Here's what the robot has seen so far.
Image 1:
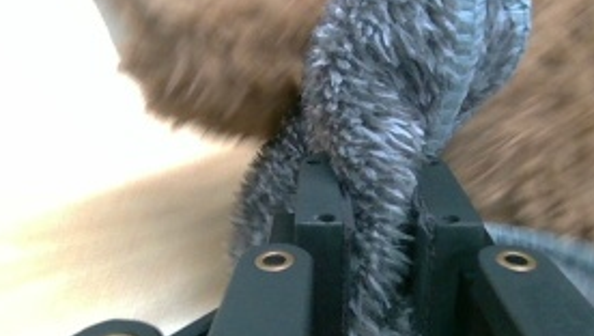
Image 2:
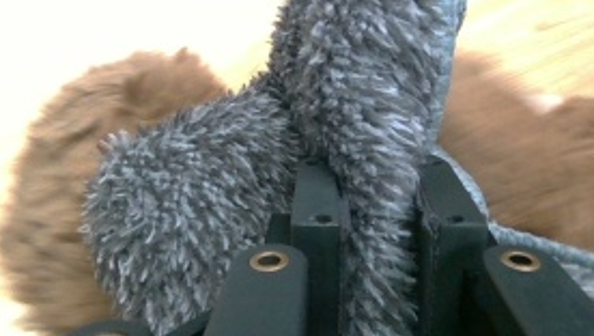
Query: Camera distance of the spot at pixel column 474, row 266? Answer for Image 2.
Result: The camera depth at the spot at pixel column 474, row 266 is 8.0 centimeters.
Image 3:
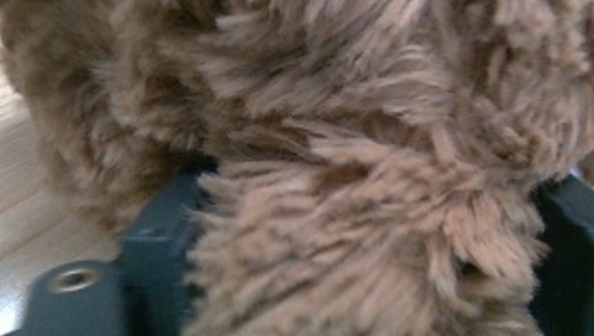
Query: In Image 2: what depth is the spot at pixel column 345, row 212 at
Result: As far as I can tell, the spot at pixel column 345, row 212 is 9.4 centimeters from the camera.
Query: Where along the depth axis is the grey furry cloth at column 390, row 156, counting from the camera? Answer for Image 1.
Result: The camera depth at the grey furry cloth at column 390, row 156 is 9.4 centimeters.
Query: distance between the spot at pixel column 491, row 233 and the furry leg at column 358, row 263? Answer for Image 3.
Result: The spot at pixel column 491, row 233 and the furry leg at column 358, row 263 are 2.3 centimeters apart.
